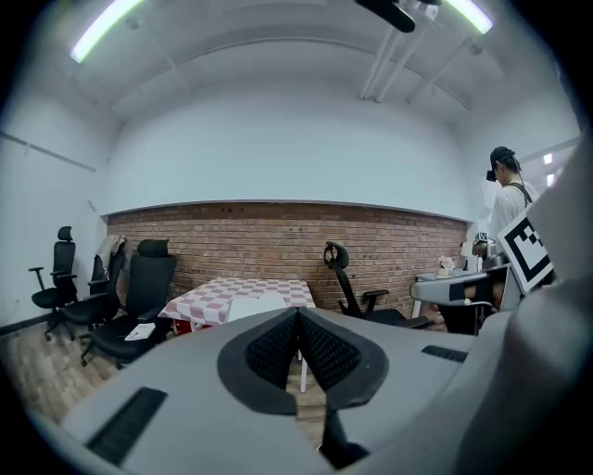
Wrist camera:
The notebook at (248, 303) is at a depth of 68.5cm.
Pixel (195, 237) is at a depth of 118.5cm.
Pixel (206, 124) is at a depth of 106.5cm.
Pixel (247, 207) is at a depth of 120.6cm.
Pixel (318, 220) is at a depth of 122.1cm.
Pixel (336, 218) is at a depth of 122.6cm.
